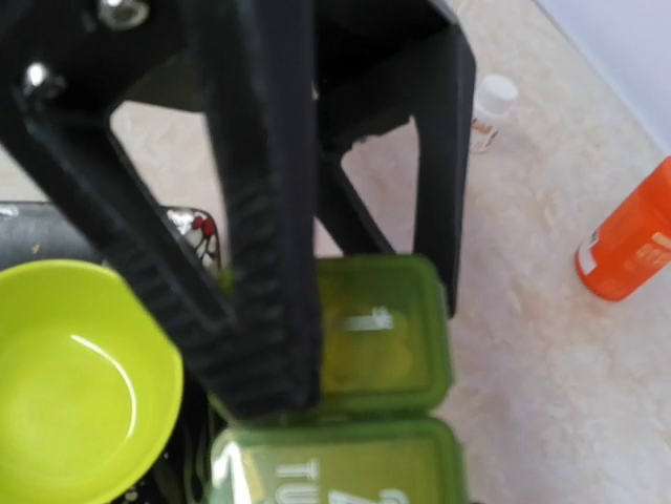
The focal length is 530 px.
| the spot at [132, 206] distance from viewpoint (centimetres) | 8.5 |
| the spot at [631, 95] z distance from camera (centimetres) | 57.0 |
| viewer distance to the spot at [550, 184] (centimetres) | 42.9 |
